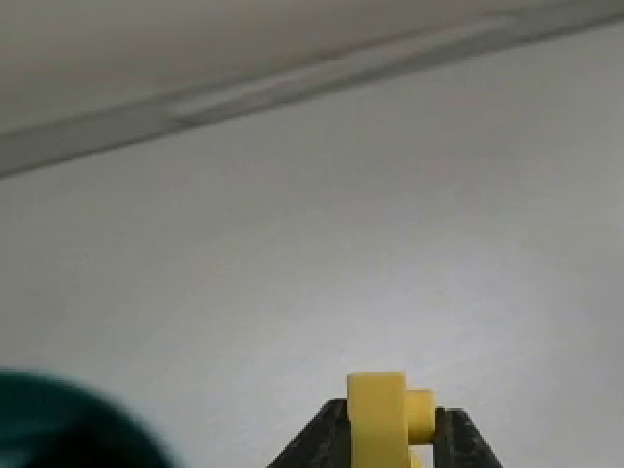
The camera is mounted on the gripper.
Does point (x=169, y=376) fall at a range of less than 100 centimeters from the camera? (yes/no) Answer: Yes.
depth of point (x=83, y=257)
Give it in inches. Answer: Estimated at 16.6 inches.
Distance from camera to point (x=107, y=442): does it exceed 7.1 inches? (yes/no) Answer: Yes.
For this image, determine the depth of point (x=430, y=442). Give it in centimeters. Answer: It's roughly 13.0 centimeters from the lens.
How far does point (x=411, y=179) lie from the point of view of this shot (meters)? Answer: Its depth is about 0.477 meters.
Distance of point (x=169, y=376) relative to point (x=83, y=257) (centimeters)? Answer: Somewhere around 7.5 centimeters.
